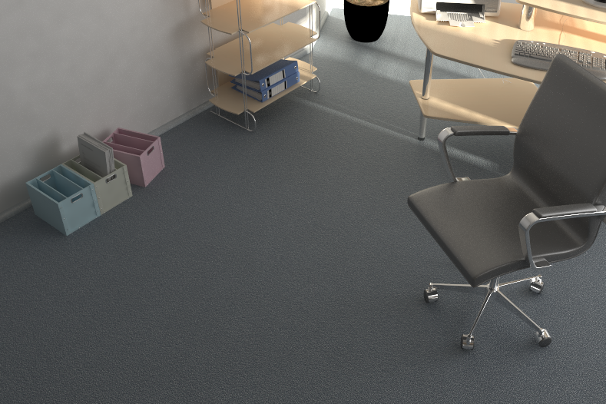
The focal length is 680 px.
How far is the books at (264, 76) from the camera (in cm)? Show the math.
Edges: (234, 84), (297, 61)
Real span: about 39.6 cm
Span in pixels = sqrt((297 - 234)^2 + (84 - 61)^2) = 67 px
Depth = focal length * real span / span in pixels = 680 * 39.6 / 67 = 401.9 cm
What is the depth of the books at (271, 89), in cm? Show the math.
Edges: (232, 87), (299, 76)
Real span: about 40.6 cm
Span in pixels = sqrt((299 - 232)^2 + (87 - 76)^2) = 68 px
Depth = focal length * real span / span in pixels = 680 * 40.6 / 68 = 406.0 cm
